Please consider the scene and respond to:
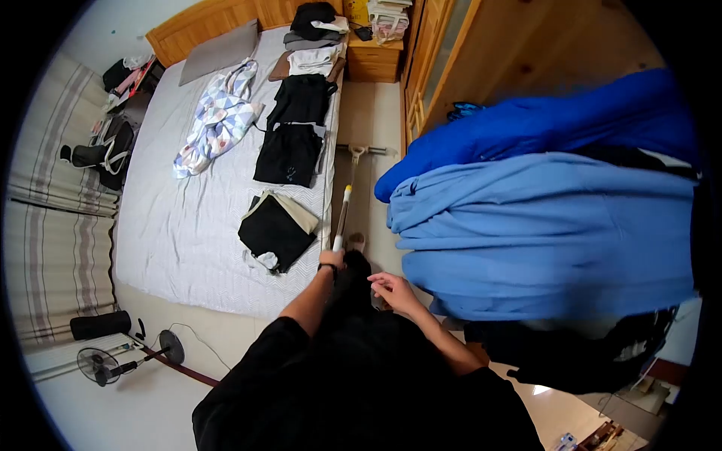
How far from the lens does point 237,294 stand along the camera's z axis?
3.403 ft

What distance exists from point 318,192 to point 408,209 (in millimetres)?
503

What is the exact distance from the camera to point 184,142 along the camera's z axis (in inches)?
42.54

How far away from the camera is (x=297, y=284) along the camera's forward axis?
39.79 inches

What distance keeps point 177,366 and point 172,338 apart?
0.282 meters

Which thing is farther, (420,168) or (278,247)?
(278,247)

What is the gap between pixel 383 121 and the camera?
1.587 metres

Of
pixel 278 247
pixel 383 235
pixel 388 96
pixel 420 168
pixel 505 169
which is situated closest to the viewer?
pixel 505 169

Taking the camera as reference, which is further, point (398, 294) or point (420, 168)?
point (420, 168)

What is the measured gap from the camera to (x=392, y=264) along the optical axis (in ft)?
4.515

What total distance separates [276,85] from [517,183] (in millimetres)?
1376

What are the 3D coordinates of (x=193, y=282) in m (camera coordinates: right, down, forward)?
(-0.919, 0.244, 1.044)

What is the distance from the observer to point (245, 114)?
41.18 inches

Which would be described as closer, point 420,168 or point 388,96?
point 420,168

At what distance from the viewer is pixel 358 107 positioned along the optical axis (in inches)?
76.29

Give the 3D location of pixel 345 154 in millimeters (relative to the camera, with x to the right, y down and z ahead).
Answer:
(-78, -543, 1424)

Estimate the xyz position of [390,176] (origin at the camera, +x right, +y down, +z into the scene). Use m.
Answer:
(0.123, -0.229, 0.822)

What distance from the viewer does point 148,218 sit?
3.528ft

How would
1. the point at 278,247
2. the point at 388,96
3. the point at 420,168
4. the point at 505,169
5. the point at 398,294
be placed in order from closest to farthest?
the point at 505,169
the point at 398,294
the point at 420,168
the point at 278,247
the point at 388,96

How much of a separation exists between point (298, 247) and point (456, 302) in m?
0.701

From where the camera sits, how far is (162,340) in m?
1.465

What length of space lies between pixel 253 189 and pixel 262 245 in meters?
0.295

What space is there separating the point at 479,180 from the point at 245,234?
38.79 inches
